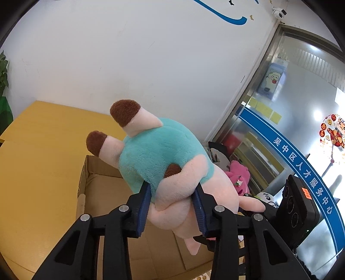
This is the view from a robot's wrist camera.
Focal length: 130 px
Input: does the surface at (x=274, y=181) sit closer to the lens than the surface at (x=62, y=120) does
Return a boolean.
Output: false
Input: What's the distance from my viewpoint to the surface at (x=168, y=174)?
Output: 0.102 m
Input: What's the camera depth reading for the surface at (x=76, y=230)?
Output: 0.049 m
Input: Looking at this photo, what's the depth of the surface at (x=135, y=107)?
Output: 0.100 m
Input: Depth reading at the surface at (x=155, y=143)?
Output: 0.107 m
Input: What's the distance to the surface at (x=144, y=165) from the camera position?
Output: 0.105 m
